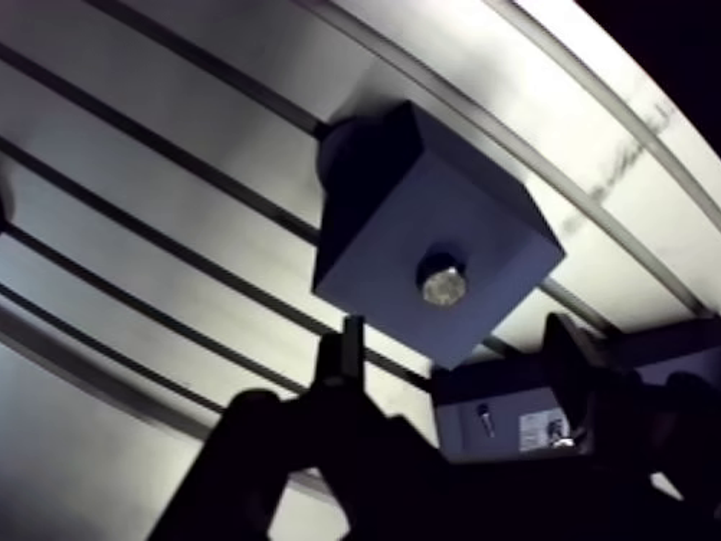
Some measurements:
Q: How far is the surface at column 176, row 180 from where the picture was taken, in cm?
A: Somewhere near 27.1 cm.
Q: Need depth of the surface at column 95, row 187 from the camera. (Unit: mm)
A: I'd estimate 272 mm.
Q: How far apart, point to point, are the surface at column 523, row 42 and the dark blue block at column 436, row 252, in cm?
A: Roughly 11.1 cm in a straight line.
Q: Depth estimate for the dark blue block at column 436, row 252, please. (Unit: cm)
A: 21.1 cm.
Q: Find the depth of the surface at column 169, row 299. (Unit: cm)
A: It's about 31.1 cm away.
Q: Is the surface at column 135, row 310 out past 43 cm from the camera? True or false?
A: false
